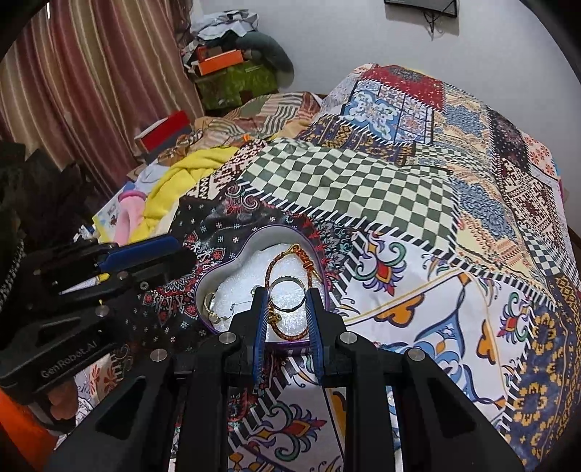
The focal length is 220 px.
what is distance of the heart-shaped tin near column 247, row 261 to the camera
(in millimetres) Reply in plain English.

Looking through the camera, the heart-shaped tin near column 247, row 261 is about 187 mm away.

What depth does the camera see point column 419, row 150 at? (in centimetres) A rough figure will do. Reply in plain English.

From where the picture was taken, point column 419, row 150 is about 35 cm away.

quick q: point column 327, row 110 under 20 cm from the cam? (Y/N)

N.

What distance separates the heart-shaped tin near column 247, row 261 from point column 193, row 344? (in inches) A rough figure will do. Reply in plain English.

Measured in 3D, the distance from the heart-shaped tin near column 247, row 261 to point column 193, row 344 is 3 in.

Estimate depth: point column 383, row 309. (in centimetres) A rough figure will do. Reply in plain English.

In this image, the depth of point column 383, row 309 is roughly 16 cm.

